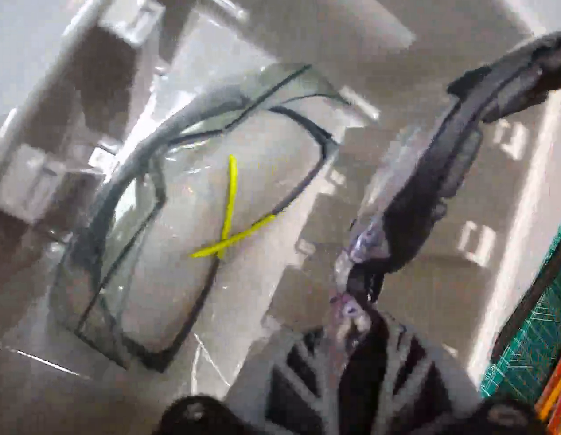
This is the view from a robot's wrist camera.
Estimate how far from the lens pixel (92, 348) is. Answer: 204 millimetres
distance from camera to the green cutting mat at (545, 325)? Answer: 334 millimetres
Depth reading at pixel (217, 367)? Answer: 226 millimetres
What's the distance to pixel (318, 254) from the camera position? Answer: 235 millimetres
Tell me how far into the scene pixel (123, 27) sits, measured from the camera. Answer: 98 millimetres
